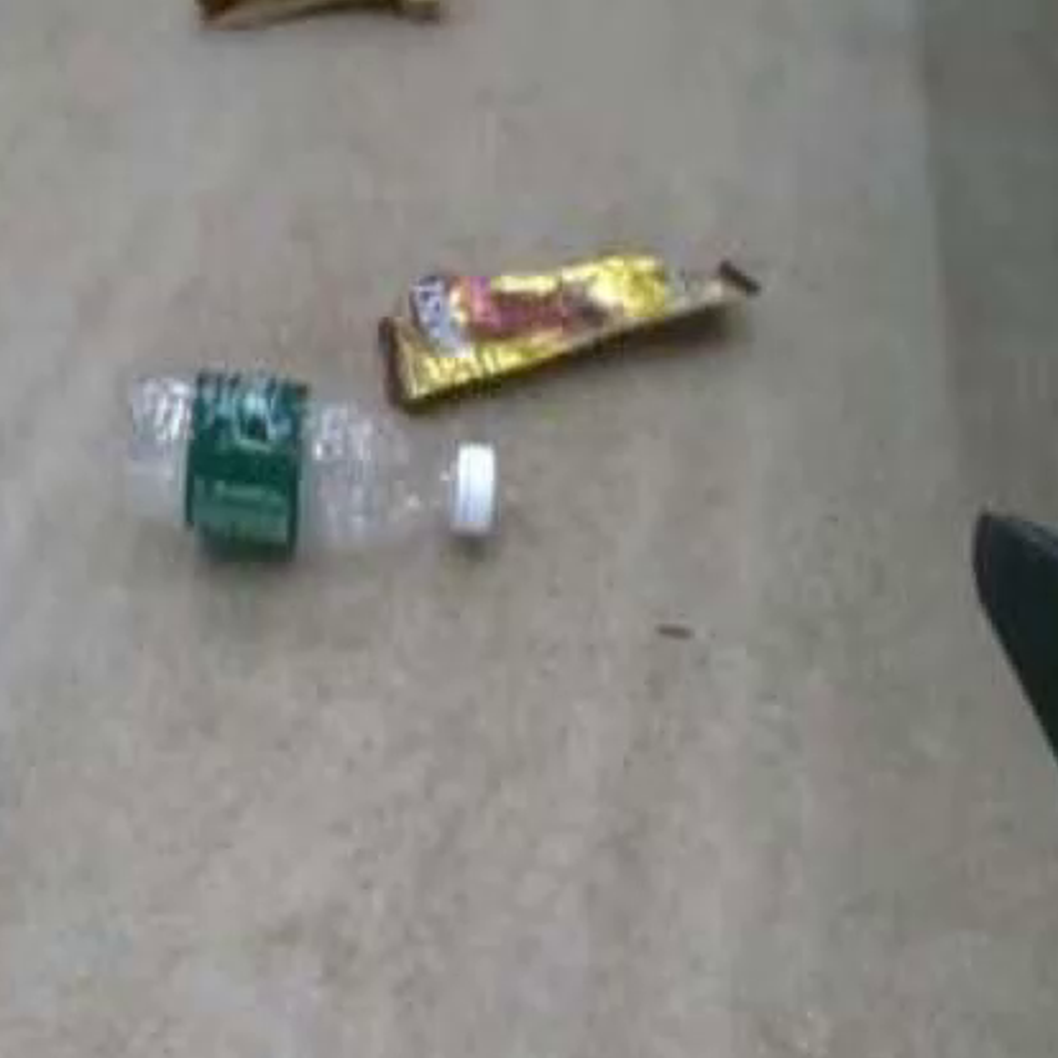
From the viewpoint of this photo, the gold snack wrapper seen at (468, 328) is 69.0 centimetres away.
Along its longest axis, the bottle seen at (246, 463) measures 17.2 centimetres.
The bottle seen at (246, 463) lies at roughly 57.3 centimetres from the camera.
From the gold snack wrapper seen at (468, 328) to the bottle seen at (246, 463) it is 16.9 centimetres.
